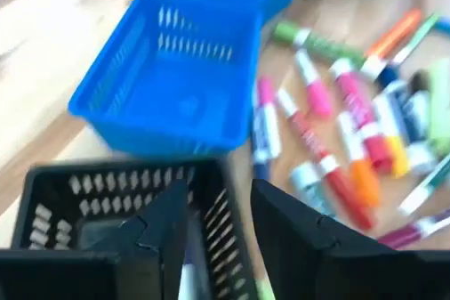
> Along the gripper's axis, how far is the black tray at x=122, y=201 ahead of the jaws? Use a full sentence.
Only counting the approach direction, the black tray at x=122, y=201 is forward of the fingertip plane by 2.6 in.
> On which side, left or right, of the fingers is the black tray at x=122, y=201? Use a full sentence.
From the hand's current position, the black tray at x=122, y=201 is to the left.
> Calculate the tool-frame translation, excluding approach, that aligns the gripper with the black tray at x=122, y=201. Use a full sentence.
The in-plane displacement from the gripper axis to the black tray at x=122, y=201 amounts to 2.3 in left and 1.7 in down.
